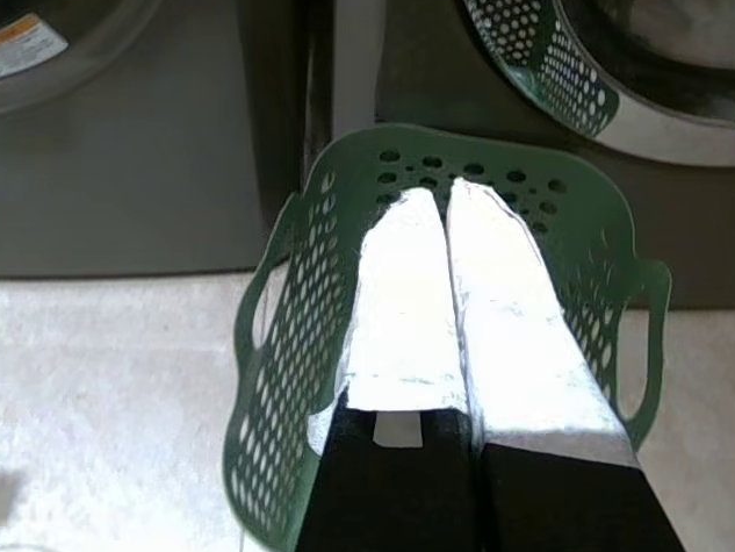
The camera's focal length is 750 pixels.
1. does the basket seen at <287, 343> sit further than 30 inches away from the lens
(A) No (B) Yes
A
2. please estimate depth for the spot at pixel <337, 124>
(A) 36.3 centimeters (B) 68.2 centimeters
B
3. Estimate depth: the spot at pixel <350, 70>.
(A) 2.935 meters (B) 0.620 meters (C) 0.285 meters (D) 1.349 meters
B
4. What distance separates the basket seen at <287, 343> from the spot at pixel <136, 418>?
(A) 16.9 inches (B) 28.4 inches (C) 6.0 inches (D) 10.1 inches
D
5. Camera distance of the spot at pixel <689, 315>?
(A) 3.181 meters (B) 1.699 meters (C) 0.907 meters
C
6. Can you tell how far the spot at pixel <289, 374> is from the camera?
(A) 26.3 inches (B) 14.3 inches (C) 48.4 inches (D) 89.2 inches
A
